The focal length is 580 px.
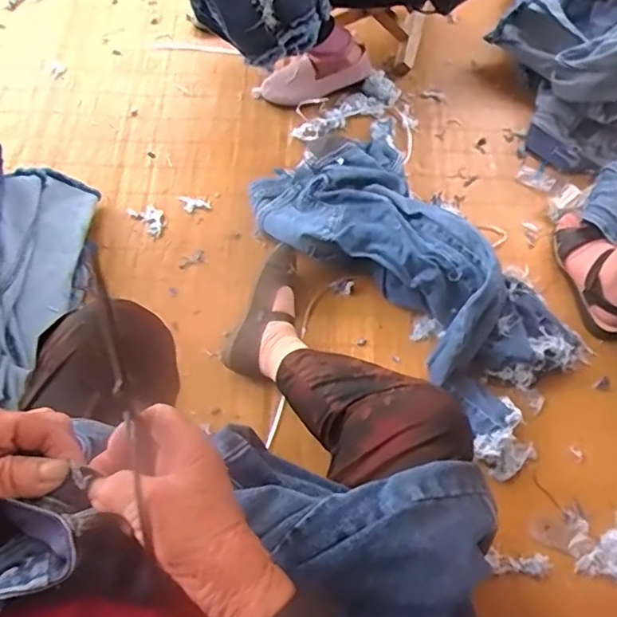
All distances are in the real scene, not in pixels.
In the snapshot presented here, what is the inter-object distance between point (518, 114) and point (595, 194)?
0.891 ft

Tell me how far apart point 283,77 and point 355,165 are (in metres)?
0.29

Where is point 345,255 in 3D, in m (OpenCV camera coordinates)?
(0.063, -0.090, 0.982)

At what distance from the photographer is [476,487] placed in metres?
0.56

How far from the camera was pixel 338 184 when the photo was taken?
100.8 cm

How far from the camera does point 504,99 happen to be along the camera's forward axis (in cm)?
121.8

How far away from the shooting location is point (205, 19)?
92.8 cm

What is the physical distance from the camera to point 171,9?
123.2cm

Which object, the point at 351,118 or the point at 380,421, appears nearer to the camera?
the point at 380,421

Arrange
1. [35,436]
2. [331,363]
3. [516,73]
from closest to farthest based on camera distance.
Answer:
[35,436] < [331,363] < [516,73]

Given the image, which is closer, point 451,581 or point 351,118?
point 451,581

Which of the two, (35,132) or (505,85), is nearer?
(35,132)

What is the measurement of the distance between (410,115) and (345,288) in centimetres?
41.8

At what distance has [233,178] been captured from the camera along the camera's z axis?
1107 millimetres

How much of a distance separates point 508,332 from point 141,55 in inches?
35.90

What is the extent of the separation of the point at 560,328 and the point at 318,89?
2.147 ft

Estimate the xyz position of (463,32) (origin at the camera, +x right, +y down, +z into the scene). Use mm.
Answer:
(337, -601, 1258)

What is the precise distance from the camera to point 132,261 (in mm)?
1006

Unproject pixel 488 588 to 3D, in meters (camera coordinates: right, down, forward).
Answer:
(0.262, 0.409, 0.843)

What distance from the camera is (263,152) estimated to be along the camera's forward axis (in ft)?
3.70

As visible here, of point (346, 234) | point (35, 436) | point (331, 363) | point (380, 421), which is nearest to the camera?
point (35, 436)

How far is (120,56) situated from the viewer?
3.866ft

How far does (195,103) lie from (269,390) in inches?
24.08
